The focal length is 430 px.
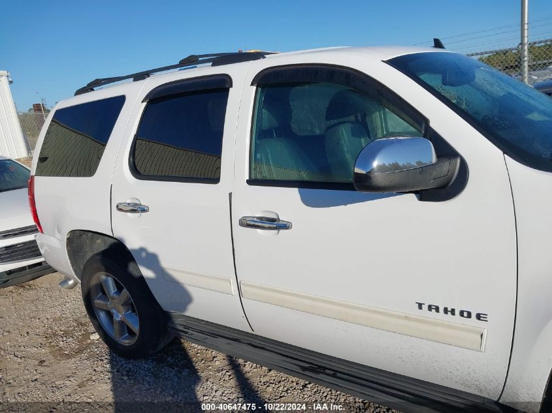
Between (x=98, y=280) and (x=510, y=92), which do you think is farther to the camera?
(x=98, y=280)

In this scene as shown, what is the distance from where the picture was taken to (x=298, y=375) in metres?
2.31

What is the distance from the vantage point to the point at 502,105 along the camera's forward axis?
2.01m

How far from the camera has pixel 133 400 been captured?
285 centimetres

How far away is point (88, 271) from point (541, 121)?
9.93 feet

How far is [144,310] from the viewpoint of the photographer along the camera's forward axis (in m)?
2.96

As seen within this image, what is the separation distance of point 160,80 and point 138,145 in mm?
461

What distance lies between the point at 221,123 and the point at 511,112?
1.45 metres

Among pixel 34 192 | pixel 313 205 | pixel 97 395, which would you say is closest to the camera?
pixel 313 205

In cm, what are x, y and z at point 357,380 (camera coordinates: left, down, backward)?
(-39, 84, -208)

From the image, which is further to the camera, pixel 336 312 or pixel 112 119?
pixel 112 119

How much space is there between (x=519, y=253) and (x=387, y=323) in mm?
617

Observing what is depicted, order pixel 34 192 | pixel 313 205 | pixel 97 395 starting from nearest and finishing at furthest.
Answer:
pixel 313 205, pixel 97 395, pixel 34 192

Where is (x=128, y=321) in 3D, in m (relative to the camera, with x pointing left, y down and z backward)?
(1.07, 0.83, -3.13)

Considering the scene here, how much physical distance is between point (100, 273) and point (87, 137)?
1041mm

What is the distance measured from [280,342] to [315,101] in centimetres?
131

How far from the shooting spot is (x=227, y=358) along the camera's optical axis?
324 cm

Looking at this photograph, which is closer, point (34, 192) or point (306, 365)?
point (306, 365)

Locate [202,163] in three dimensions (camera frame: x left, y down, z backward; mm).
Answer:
(420, -248, -2488)

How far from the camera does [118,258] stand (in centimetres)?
304

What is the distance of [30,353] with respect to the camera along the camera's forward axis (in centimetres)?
359

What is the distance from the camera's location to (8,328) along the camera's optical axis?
13.3 ft

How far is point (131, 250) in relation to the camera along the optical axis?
9.51ft
